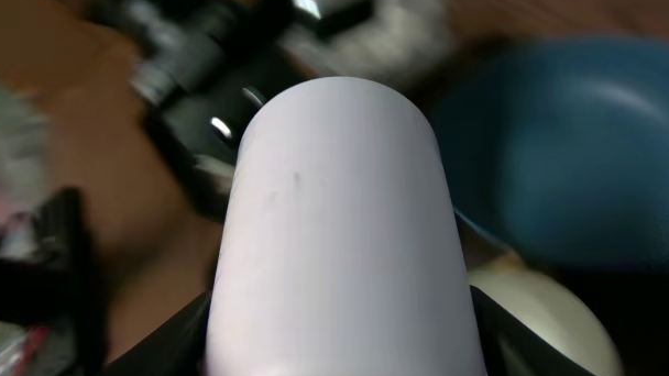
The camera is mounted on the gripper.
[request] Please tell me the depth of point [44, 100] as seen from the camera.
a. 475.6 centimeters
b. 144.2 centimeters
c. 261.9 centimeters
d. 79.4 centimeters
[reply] d.
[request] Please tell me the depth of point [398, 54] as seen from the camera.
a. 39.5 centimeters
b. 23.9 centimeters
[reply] a.
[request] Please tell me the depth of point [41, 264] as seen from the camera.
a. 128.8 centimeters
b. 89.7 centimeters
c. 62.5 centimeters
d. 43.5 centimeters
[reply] d.
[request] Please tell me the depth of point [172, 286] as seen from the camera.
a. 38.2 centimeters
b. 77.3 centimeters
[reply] a.
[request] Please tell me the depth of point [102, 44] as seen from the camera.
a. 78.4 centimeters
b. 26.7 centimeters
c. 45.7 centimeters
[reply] a.
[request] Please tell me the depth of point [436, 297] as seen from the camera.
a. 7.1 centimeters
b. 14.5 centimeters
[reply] a.
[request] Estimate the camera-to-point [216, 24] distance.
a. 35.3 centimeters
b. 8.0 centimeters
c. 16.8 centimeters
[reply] c.
